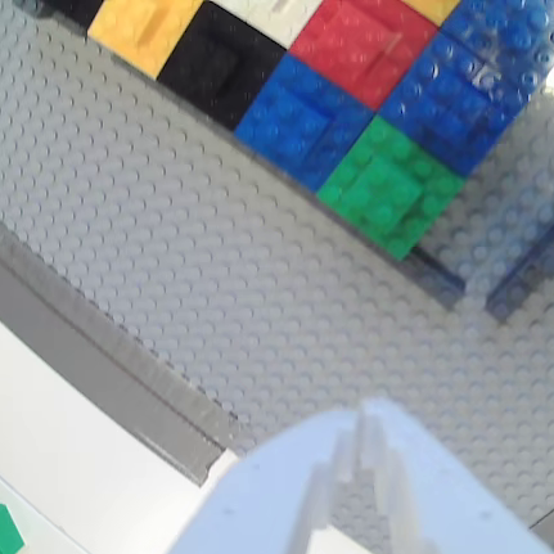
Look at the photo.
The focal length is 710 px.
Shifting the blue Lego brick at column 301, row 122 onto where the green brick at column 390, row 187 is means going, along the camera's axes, 24 millimeters to the right, 19 millimeters down and 6 millimeters back.
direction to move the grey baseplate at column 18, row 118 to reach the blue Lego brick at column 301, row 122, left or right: right
